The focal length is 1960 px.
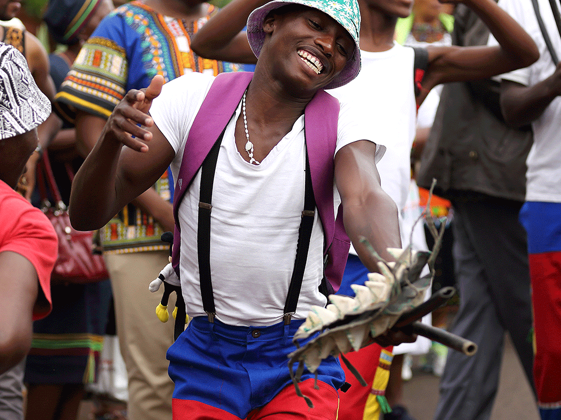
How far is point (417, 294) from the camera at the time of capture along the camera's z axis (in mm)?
4570

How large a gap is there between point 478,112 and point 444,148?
30cm

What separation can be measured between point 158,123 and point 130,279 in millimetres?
3098

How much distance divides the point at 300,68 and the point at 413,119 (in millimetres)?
2718

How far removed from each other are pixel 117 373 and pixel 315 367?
9.47m

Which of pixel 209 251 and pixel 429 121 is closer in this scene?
pixel 209 251

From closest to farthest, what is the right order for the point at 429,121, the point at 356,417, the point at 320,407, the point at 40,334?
the point at 320,407 < the point at 356,417 < the point at 40,334 < the point at 429,121

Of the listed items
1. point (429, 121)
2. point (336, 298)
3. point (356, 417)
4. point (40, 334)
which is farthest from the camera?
point (429, 121)

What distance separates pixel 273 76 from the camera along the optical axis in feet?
20.9

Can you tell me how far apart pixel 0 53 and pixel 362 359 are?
3133mm

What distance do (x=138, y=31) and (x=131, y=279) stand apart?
1.21 m

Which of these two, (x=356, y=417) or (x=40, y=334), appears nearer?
(x=356, y=417)

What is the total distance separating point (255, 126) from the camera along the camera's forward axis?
6351 mm

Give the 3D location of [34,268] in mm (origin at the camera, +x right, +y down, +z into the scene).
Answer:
(-657, 156, 5238)

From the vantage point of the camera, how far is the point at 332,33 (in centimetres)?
623

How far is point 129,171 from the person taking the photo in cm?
624

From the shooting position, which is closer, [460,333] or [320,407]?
[320,407]

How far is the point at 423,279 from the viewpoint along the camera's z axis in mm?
4738

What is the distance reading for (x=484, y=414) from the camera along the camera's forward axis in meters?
11.1

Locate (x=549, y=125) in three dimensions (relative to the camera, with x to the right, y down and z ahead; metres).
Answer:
(1.31, -0.41, 9.55)

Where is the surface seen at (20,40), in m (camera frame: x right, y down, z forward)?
(-1.37, -0.89, 10.29)

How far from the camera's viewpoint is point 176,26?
31.7 feet

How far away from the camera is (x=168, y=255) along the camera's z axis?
9.32m
